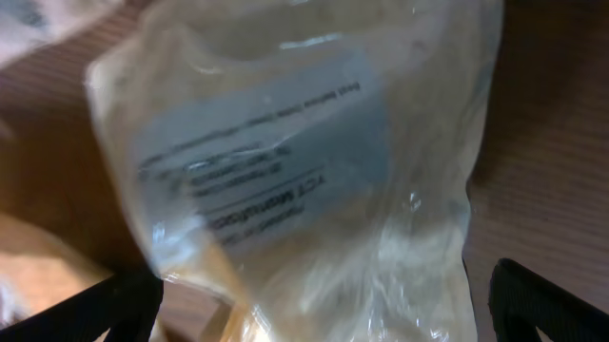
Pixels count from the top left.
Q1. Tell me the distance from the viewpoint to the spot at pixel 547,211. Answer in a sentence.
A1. Looking through the camera, the spot at pixel 547,211 is about 11.2 cm away.

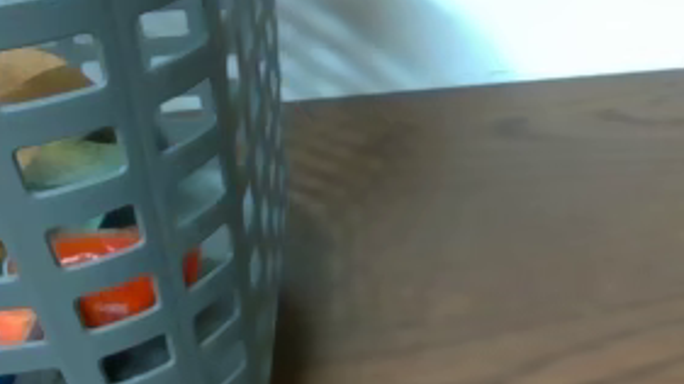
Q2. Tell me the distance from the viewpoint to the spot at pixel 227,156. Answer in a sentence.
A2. Looking through the camera, the spot at pixel 227,156 is about 22.4 cm away.

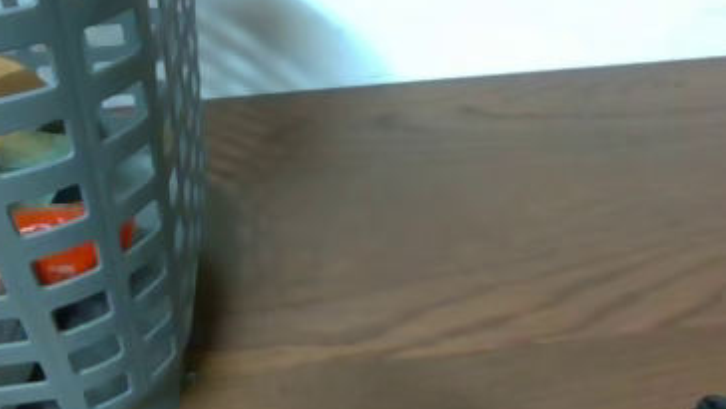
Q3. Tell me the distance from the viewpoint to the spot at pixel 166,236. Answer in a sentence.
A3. Looking through the camera, the spot at pixel 166,236 is about 24.0 cm away.

